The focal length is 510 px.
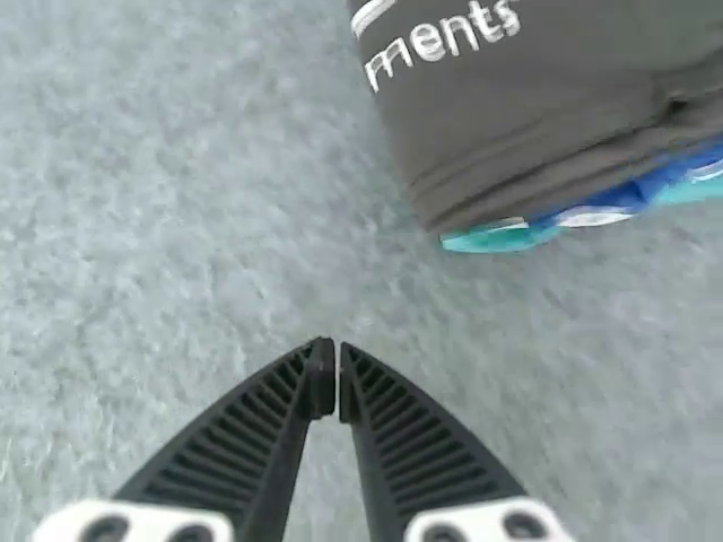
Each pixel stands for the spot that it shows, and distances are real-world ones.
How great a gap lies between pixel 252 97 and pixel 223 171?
0.140 feet

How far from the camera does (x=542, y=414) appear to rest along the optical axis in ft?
0.808

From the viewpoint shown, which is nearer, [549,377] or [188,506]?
[188,506]

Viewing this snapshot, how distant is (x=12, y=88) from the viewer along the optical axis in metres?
0.290

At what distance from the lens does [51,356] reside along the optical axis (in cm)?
27.4

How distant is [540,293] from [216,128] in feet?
0.624

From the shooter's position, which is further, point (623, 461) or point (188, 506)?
point (623, 461)

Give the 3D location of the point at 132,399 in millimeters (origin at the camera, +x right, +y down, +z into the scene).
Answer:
(-125, 67, 267)

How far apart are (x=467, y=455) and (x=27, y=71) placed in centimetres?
32.6

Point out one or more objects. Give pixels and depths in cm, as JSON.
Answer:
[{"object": "dark top shirt", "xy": [531, 102], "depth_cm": 18.1}]

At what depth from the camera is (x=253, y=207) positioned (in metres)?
0.270

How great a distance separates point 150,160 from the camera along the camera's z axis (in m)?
0.278

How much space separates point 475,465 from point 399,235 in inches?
7.06

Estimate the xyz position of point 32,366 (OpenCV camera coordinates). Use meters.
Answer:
(-0.183, 0.051, 0.274)

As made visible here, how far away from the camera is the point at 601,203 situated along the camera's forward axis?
0.211 m

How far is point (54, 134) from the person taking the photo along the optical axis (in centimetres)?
28.5

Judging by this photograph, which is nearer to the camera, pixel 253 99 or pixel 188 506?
pixel 188 506

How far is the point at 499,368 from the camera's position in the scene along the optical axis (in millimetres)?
250
